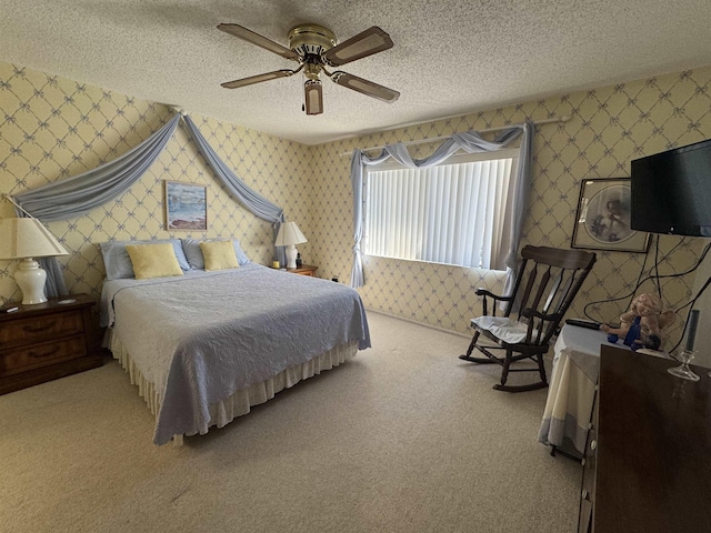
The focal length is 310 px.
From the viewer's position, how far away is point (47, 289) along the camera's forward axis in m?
2.64

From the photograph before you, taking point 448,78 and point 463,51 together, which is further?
point 448,78

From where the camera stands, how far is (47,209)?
2607 millimetres

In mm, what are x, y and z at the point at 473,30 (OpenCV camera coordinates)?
(698, -1392, 1801)

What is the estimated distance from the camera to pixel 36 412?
204 centimetres

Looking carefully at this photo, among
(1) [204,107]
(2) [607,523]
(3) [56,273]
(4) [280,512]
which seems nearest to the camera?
(2) [607,523]

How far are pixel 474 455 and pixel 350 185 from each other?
3538 mm

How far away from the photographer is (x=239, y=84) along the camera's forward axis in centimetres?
200

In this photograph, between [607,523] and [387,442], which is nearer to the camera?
[607,523]

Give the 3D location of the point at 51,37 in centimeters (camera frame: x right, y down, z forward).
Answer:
(-197, -149, 198)

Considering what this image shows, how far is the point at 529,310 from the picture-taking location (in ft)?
7.29

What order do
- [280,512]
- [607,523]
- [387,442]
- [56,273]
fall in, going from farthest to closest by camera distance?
1. [56,273]
2. [387,442]
3. [280,512]
4. [607,523]

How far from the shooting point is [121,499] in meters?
1.45

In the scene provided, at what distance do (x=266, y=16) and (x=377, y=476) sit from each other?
8.50ft

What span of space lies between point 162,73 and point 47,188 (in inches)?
54.9

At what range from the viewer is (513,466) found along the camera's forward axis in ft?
5.52

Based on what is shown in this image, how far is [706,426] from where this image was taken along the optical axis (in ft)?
2.81

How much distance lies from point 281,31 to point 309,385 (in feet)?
8.11

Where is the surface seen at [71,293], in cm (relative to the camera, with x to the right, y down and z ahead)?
(-264, 25, 284)

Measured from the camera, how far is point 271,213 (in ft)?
14.3

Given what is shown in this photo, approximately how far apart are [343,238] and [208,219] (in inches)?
72.8

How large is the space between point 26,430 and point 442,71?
12.1ft
